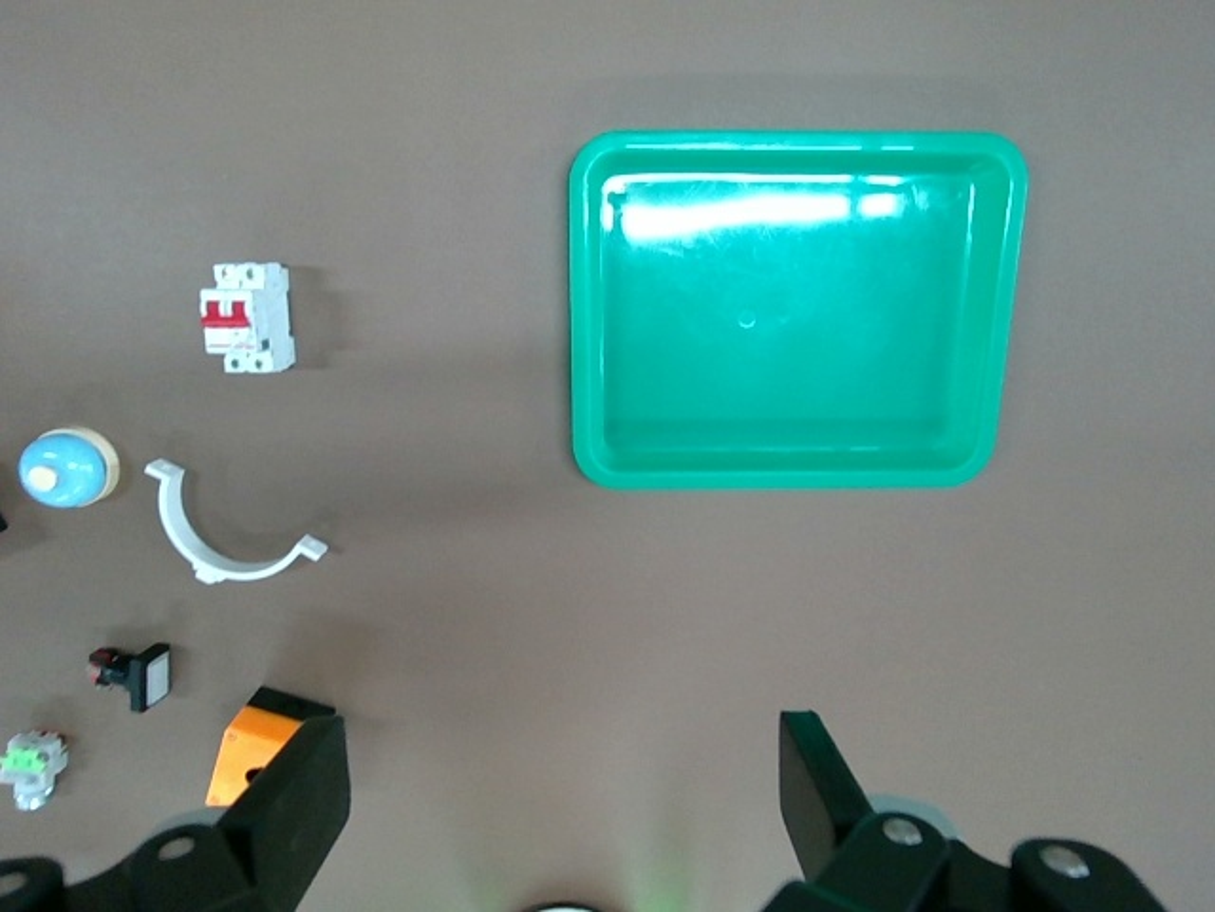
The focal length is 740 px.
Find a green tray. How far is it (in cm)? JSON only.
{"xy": [790, 299], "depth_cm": 57.1}
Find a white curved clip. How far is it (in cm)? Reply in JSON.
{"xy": [213, 569], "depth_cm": 60.3}
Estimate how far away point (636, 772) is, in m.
0.680
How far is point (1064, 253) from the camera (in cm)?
56.5
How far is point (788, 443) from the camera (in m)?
0.601
